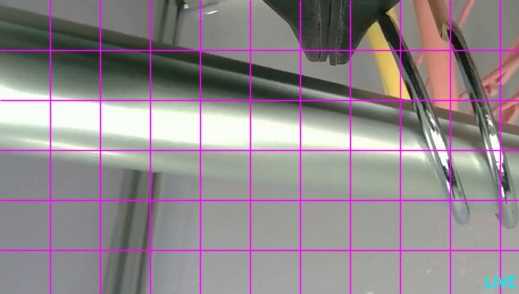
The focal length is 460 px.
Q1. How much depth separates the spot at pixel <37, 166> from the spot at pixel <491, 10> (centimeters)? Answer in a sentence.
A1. From the viewpoint, the spot at pixel <491, 10> is farther than the spot at pixel <37, 166> by approximately 12.1 cm.

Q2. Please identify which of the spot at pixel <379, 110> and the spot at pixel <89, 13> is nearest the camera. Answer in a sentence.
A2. Looking at the spot at pixel <379, 110> and the spot at pixel <89, 13>, the camera sits closer to the spot at pixel <379, 110>.

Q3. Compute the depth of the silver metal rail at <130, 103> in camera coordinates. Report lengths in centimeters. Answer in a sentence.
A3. The distance between the lens and the silver metal rail at <130, 103> is 7.5 cm.

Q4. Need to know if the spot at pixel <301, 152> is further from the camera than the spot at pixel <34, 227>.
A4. no

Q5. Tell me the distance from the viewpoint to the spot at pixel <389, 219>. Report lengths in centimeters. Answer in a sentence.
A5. The camera's distance to the spot at pixel <389, 219> comes out to 44.5 cm.

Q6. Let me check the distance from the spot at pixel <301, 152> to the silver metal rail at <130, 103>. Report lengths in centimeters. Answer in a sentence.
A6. A straight line from the spot at pixel <301, 152> to the silver metal rail at <130, 103> would be 3.0 cm long.

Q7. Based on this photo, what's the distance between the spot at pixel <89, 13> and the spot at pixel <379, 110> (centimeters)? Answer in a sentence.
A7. The vector from the spot at pixel <89, 13> to the spot at pixel <379, 110> has a length of 51.0 cm.

